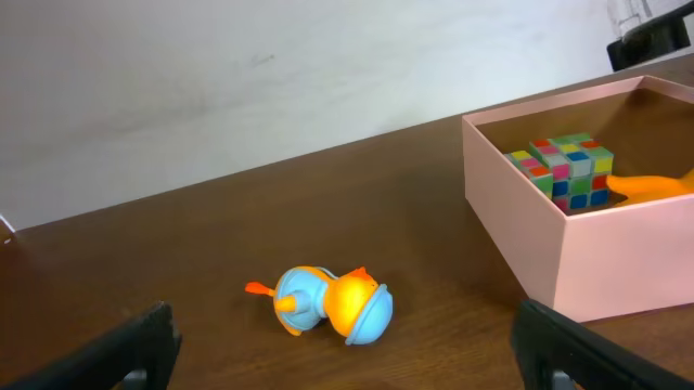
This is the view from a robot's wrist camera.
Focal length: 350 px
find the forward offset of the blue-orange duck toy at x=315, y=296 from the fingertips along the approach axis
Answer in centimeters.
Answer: It's 14.5 cm.
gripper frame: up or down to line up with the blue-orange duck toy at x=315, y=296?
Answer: You'd move down.
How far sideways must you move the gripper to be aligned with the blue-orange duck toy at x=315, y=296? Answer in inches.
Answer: Approximately 1.0 in to the left.
